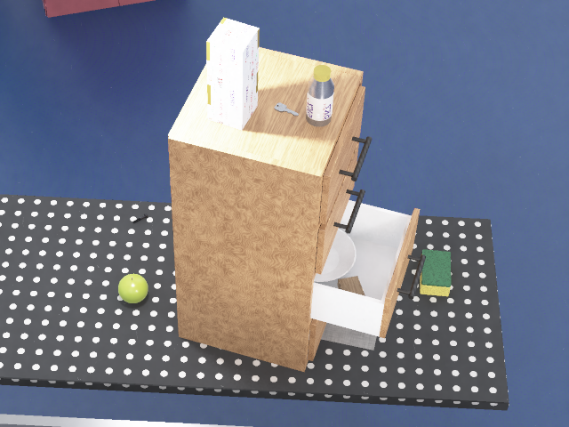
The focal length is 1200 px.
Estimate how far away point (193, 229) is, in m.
2.268
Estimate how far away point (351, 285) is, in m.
2.428
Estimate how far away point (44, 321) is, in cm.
256.7
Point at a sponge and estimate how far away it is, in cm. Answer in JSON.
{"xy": [436, 273], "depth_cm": 264.1}
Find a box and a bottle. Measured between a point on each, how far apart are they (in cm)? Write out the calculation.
Box: pixel (232, 73), depth: about 203.1 cm
Bottle: pixel (320, 97), depth: about 208.3 cm
Offset in the image plane: about 15.5 cm
Depth offset = 208.3 - 203.1 = 5.2 cm
Total distance = sqrt(offset in the image plane^2 + depth offset^2) = sqrt(15.5^2 + 5.2^2) = 16.3 cm
